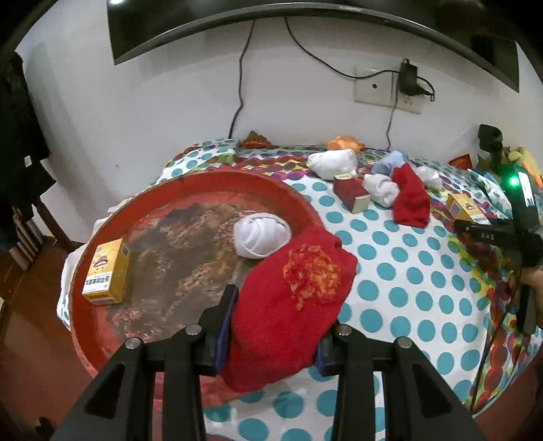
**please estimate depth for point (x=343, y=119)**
Approximately 39.3 centimetres.

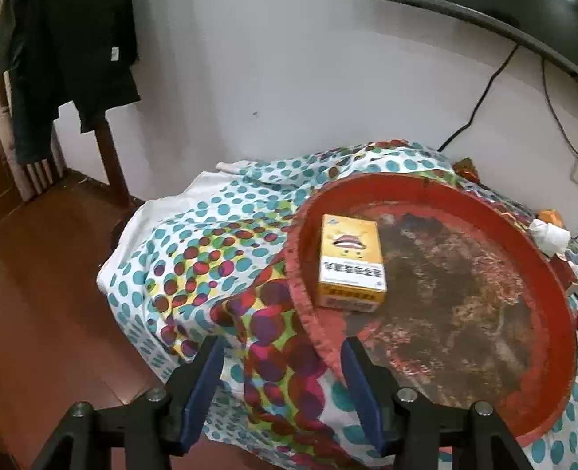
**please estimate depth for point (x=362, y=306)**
Approximately 20.1 centimetres.

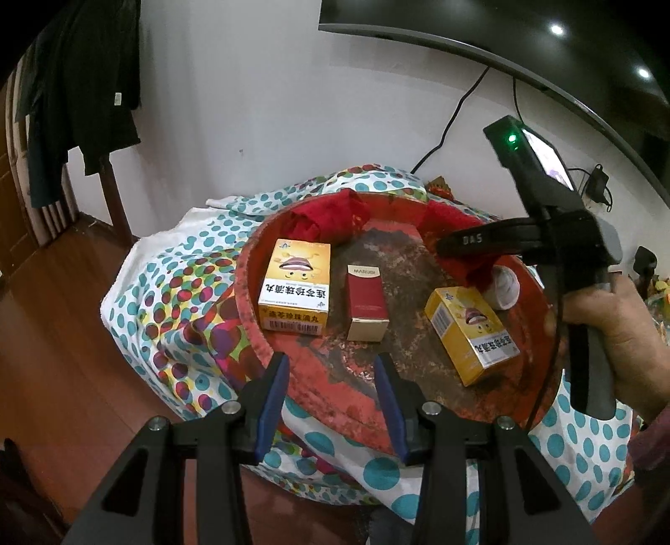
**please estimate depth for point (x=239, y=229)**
Approximately 56.4 centimetres.

